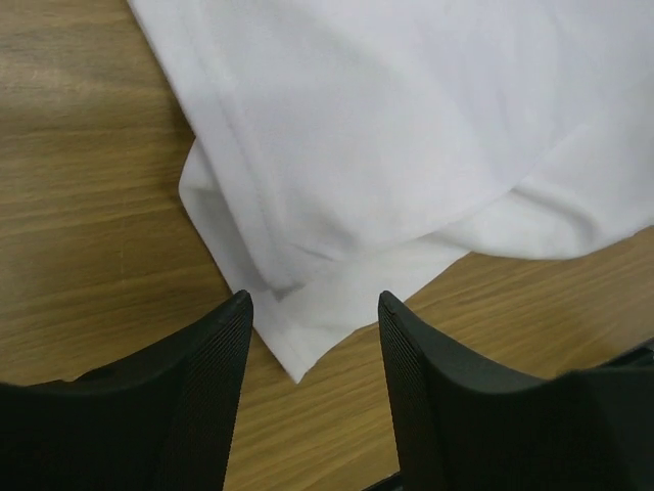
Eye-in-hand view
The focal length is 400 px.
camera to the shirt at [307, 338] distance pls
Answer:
about 19 cm
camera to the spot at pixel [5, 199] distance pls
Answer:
about 13 cm
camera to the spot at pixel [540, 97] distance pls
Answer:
about 20 cm
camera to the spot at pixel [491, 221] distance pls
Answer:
about 21 cm
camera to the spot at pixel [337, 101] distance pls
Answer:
about 15 cm
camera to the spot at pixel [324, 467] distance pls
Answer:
about 23 cm
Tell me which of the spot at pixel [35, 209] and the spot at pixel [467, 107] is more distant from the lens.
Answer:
the spot at pixel [467, 107]
